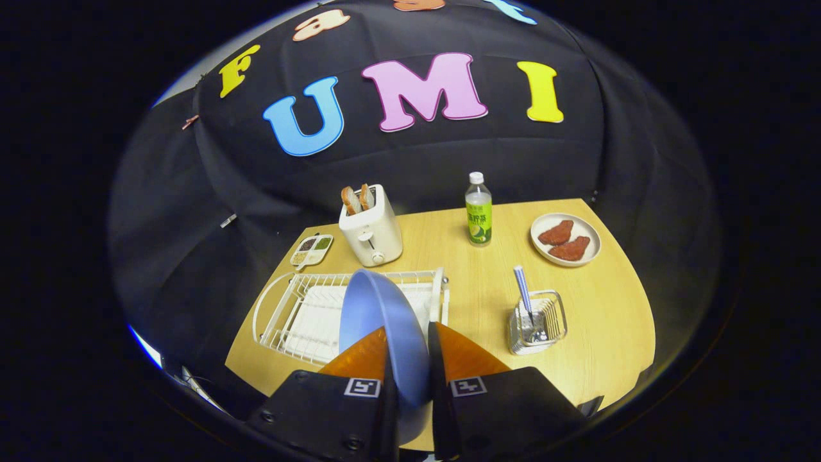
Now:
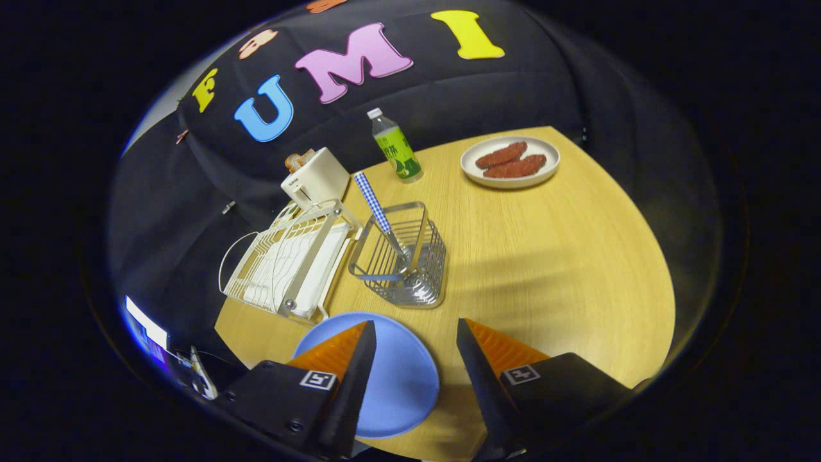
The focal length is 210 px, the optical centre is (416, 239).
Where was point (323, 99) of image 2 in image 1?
[384, 125]
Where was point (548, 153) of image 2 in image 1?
[591, 236]
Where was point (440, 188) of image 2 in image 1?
[514, 258]
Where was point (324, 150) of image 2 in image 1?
[381, 190]
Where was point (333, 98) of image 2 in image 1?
[396, 128]
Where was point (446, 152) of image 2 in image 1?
[504, 218]
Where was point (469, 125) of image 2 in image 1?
[513, 186]
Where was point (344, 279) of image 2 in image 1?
hidden
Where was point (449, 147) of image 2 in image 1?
[503, 213]
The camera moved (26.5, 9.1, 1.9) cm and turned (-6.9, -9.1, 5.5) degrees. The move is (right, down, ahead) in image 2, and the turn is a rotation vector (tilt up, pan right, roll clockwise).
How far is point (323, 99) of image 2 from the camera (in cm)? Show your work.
In image 1: (384, 125)
Lens distortion: too large to triangulate
Estimated depth ~ 51.9 cm
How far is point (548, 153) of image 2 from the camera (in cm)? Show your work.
In image 1: (591, 236)
Lens distortion: too large to triangulate
Estimated depth ~ 32.2 cm
